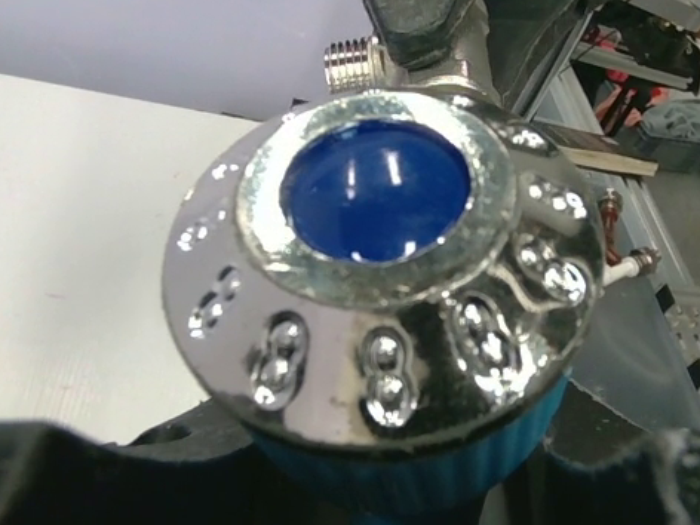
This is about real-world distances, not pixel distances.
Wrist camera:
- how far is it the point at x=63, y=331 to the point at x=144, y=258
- 10.6 cm or so.
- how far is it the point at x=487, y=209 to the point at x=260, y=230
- 2.3 cm or so.
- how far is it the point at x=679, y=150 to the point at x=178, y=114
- 243.1 cm or so.
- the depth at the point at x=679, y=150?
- The camera is 259.9 cm from the point at x=679, y=150.
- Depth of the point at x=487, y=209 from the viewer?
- That's 6.2 cm.
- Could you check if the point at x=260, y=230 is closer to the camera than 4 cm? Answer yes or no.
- No
